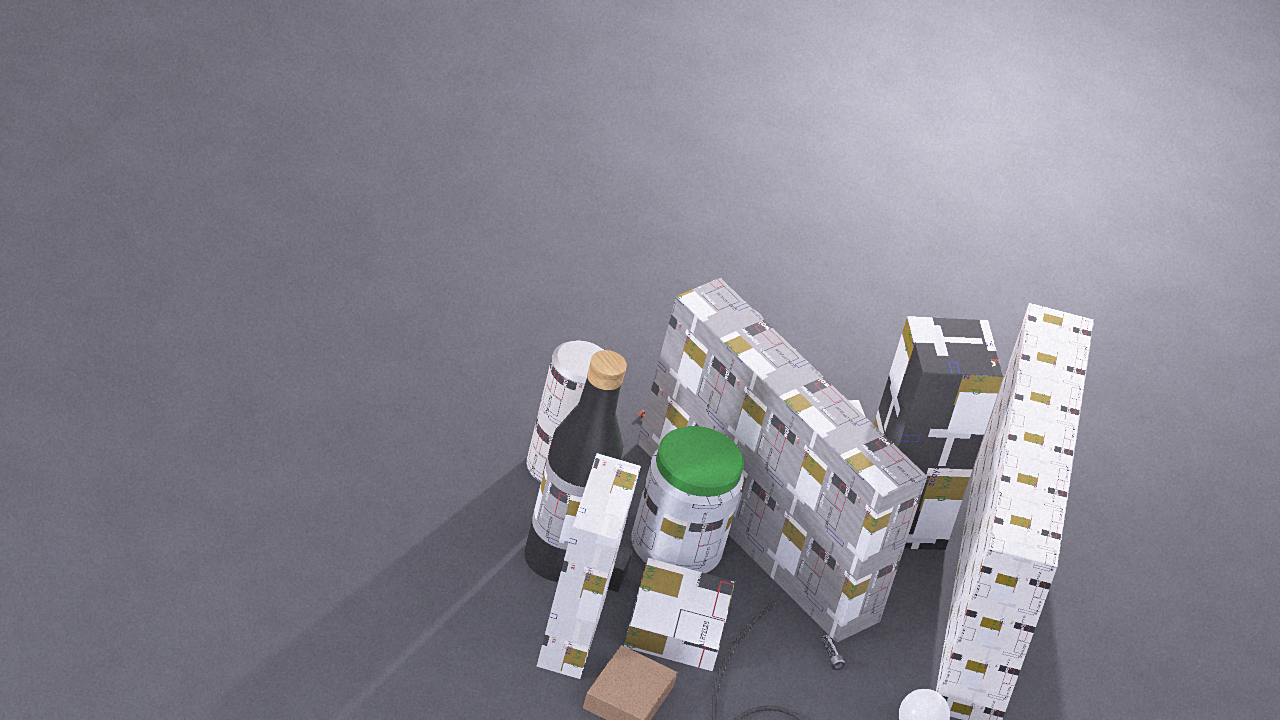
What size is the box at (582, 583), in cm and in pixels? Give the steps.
Actual size ~ 19.0 cm
Edges: (559, 672), (616, 459)
Size in pixels = sqrt((616 - 559)**2 + (672 - 459)**2) = 220 px
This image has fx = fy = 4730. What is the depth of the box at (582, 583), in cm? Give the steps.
Depth = focal length * actual size / size in pixels = 4730 * 19.0 / 220 = 408.5 cm
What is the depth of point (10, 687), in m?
3.83
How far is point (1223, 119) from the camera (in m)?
4.68
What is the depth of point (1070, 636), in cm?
410.4
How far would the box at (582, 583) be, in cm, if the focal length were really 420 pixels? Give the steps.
Depth = focal length * actual size / size in pixels = 420 * 19.0 / 220 = 36.3 cm
